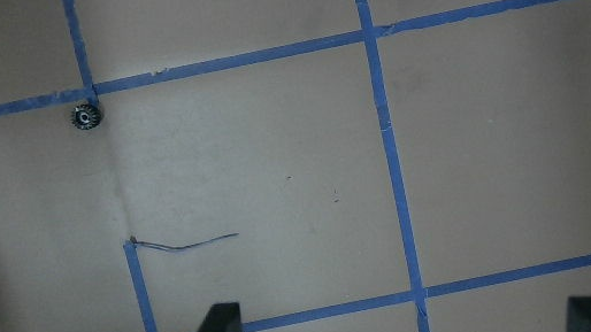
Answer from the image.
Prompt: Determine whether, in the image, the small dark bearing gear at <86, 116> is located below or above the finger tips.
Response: In the image, the small dark bearing gear at <86, 116> is above the finger tips.

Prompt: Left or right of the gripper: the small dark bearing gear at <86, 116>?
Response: Left.

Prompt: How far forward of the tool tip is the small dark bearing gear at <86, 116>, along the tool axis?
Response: Still 30.4 centimetres.

